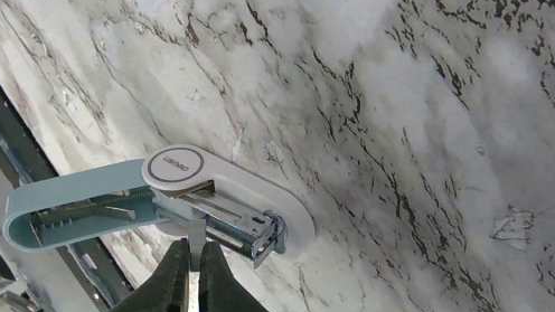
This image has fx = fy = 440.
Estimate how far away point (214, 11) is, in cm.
12.8
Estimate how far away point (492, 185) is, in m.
0.098
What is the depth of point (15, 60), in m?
0.256
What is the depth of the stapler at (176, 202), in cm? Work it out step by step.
True span: about 9.8 cm
Edges: (15, 190), (307, 213)
Span in pixels = sqrt((307 - 15)^2 + (213 - 190)^2) = 293 px
Depth = focal length * true span / span in pixels = 440 * 9.8 / 293 = 14.7 cm
